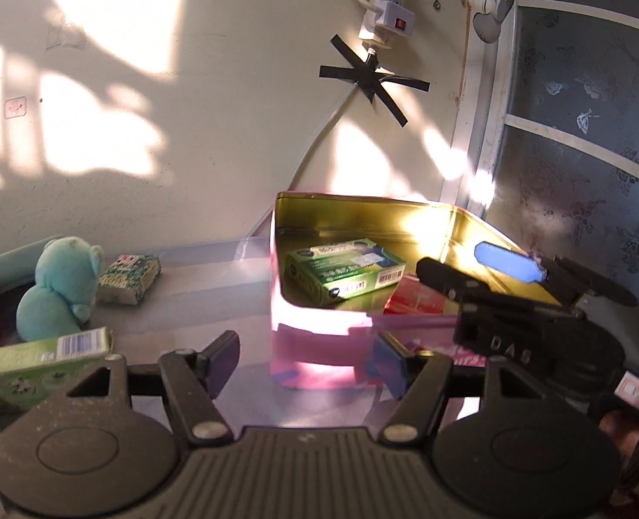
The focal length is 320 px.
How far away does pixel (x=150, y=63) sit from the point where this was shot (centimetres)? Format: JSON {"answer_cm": 29.2}
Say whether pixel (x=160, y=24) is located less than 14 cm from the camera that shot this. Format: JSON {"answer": false}
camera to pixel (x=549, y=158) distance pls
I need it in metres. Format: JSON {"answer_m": 0.471}
